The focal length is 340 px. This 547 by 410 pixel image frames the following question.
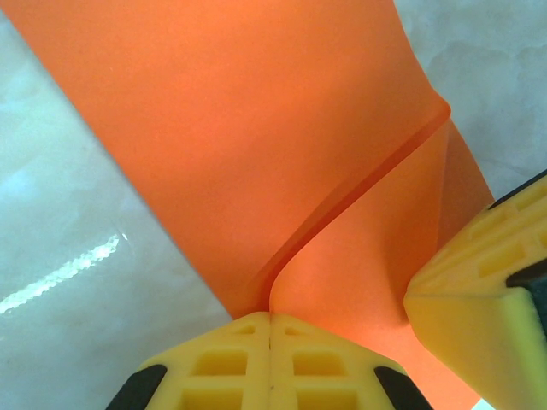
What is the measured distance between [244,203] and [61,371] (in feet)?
0.203

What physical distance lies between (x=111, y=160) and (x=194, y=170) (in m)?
0.021

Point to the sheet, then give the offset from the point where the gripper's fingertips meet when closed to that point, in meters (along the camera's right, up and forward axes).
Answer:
[257, 128], offset (-0.004, 0.056, 0.000)

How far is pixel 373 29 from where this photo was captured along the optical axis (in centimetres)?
10.4

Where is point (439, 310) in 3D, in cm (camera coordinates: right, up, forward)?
(4.3, -2.6, 8.3)

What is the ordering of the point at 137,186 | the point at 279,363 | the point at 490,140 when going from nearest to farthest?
the point at 279,363, the point at 137,186, the point at 490,140

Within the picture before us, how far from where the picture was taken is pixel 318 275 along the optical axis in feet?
0.323

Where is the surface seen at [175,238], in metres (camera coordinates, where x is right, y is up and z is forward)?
(-0.024, -0.008, 0.089)

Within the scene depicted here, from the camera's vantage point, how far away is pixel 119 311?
85 millimetres

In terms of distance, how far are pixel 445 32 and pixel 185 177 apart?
9.9 centimetres

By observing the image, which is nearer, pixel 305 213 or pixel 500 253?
pixel 500 253

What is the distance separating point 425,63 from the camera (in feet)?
0.361

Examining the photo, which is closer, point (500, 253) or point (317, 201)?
point (500, 253)

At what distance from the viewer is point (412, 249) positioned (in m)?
0.109

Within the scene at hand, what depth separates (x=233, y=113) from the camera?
92 millimetres

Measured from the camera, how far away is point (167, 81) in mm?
87

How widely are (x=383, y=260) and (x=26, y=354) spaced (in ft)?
0.325

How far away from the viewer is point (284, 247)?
9.6 cm
